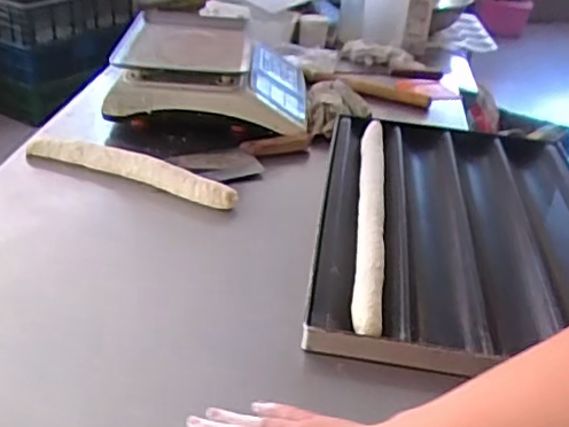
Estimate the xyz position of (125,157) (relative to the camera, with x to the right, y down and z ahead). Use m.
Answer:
(-0.244, -0.085, 1.012)

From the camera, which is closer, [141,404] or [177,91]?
[141,404]

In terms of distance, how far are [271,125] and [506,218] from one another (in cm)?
45.5

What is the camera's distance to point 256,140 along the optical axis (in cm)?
114.3

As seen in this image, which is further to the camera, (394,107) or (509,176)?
(394,107)

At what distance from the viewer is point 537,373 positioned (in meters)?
0.464

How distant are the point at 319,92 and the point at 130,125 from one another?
0.386m

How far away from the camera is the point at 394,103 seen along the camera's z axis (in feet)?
4.505

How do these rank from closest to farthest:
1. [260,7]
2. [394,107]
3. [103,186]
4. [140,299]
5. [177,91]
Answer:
[140,299]
[103,186]
[177,91]
[394,107]
[260,7]

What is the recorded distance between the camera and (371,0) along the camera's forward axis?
69.10 inches

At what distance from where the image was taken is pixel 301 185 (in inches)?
42.01

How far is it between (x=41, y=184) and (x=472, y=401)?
73.3cm

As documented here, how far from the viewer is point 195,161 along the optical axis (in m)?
1.107

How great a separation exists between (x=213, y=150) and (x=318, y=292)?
418 millimetres

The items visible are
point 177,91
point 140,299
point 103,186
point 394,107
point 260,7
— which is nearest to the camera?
point 140,299

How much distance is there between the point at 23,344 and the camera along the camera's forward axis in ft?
2.312

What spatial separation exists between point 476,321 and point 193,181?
0.438 meters

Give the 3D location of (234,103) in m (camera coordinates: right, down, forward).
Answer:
(-0.086, -0.188, 1.132)

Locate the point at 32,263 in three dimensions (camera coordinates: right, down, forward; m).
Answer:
(-0.312, 0.062, 0.816)

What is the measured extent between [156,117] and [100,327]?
1.674 feet

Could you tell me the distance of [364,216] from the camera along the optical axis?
92.2 cm

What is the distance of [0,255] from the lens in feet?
2.706

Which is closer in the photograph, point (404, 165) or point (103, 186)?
point (103, 186)
